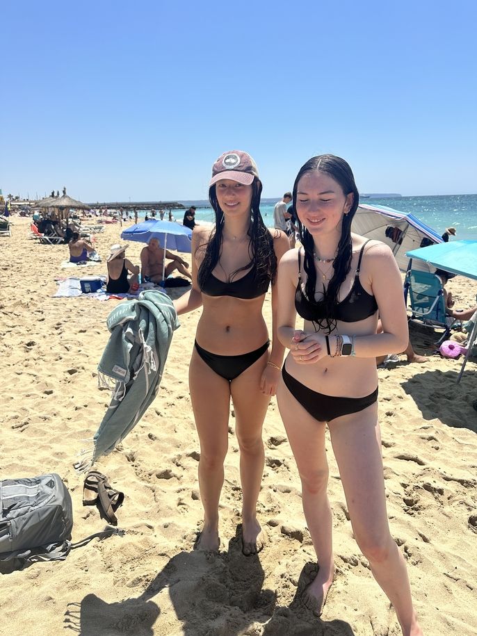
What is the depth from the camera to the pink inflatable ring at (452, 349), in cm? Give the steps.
Edge pixels: (439, 349), (465, 349)
True span across the line of sight ≈ 37.1 cm
Span in the image = 465 − 439 = 26 px
Focal length ≈ 420 px
Depth = focal length × true span ÷ span in the image = 420 × 37.1 ÷ 26 = 599.3 cm
